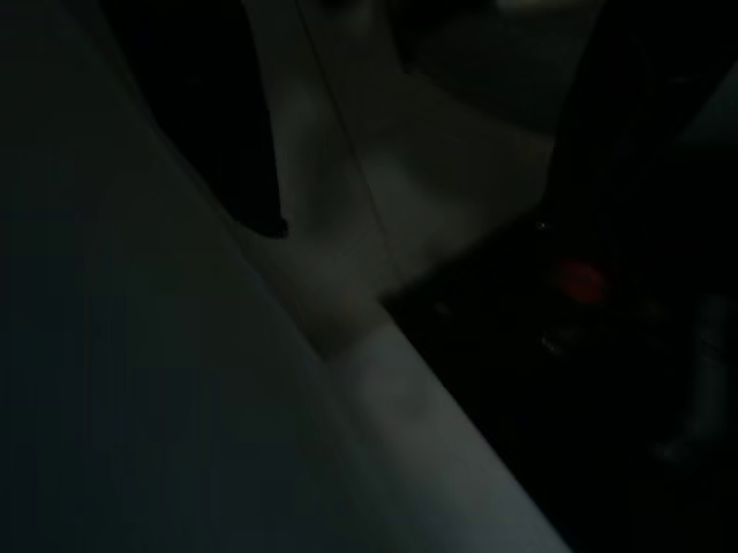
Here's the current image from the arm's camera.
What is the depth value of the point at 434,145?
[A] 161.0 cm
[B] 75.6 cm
[B]

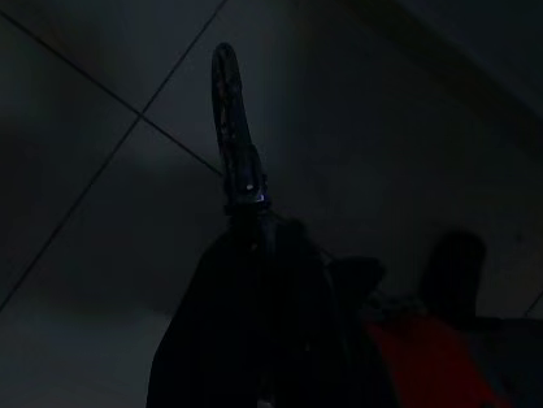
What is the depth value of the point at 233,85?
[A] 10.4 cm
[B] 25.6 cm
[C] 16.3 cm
[A]

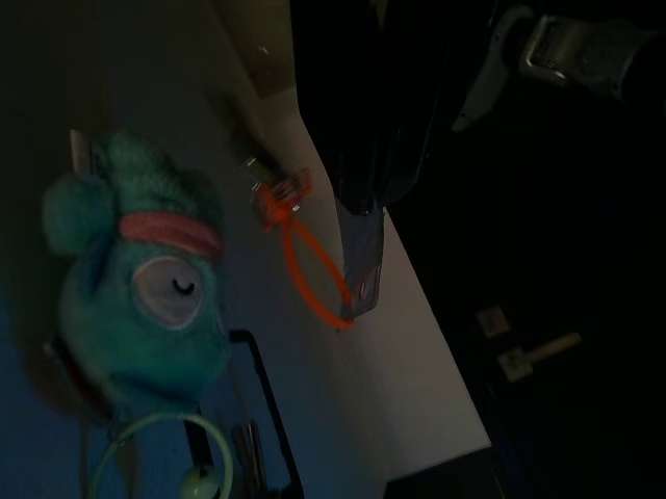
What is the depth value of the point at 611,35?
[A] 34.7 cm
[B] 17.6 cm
[A]

